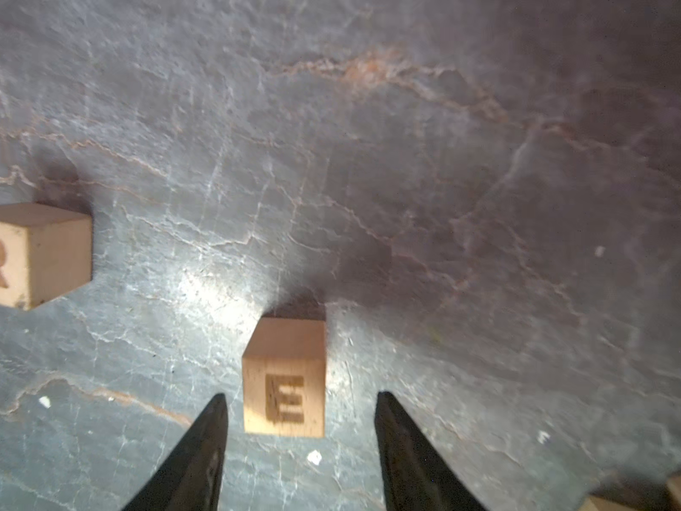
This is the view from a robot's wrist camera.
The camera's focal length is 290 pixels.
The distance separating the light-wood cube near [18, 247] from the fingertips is 5 inches.
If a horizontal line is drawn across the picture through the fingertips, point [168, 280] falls above it.
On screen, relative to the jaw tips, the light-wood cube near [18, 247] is higher.
